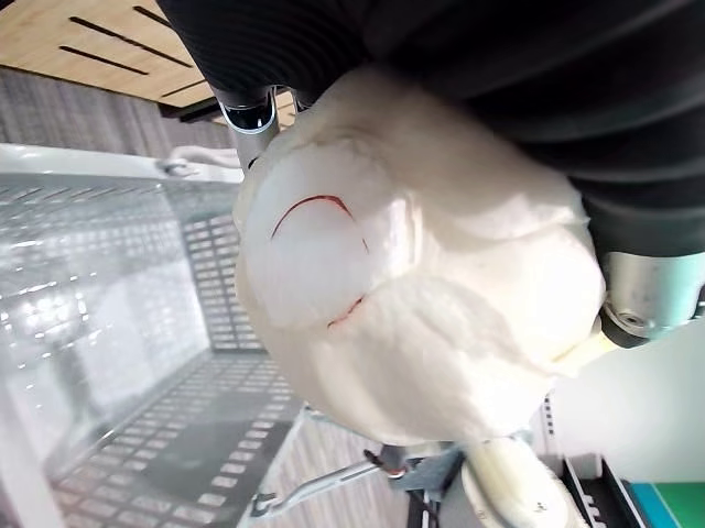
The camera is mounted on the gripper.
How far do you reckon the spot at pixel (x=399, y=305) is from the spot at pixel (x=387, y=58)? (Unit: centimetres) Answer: 4.7 centimetres
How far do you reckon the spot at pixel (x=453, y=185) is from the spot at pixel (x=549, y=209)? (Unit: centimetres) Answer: 1.9 centimetres
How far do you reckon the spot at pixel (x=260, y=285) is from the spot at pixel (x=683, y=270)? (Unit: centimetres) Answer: 9.7 centimetres
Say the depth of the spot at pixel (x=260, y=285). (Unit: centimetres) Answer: 7.8 centimetres
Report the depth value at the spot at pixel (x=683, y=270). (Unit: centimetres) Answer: 7.6 centimetres
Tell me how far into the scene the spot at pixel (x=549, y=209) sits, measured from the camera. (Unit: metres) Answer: 0.066 metres
